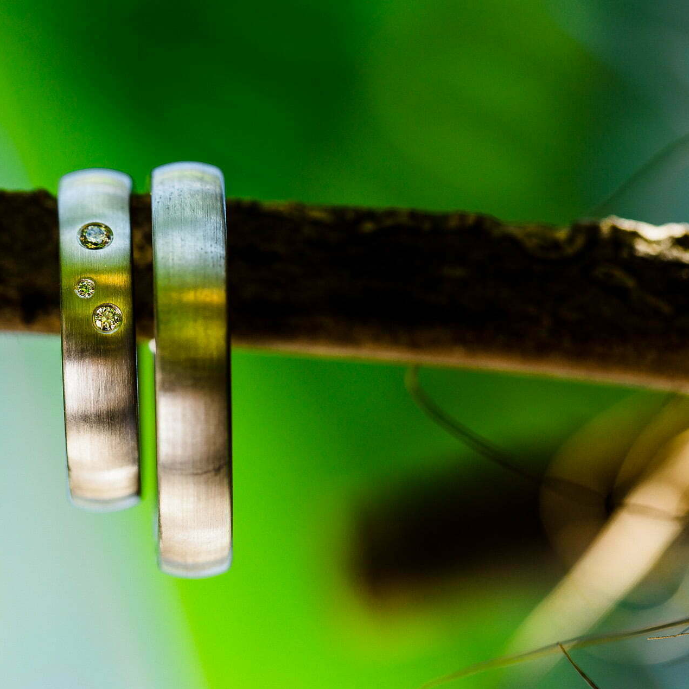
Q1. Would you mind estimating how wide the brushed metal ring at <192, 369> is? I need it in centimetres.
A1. 0.4

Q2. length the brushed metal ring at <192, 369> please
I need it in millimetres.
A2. 23

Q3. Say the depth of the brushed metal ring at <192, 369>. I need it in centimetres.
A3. 4.3

